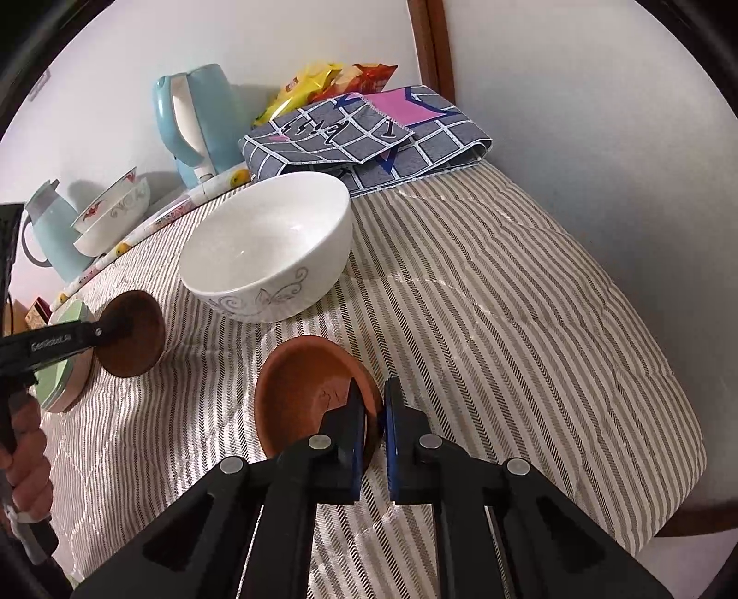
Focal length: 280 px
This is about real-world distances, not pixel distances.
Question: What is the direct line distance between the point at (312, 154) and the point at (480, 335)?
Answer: 23 cm.

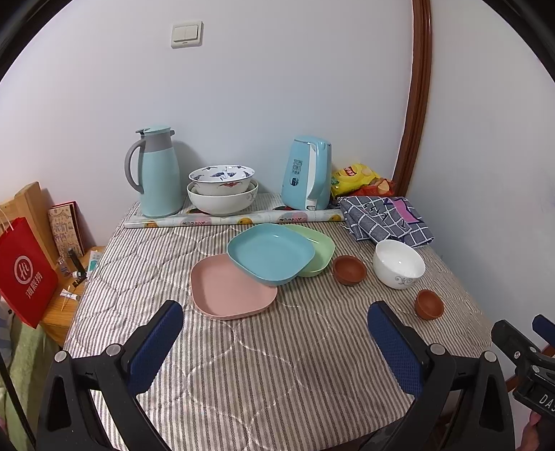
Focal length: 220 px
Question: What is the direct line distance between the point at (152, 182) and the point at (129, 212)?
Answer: 16 cm.

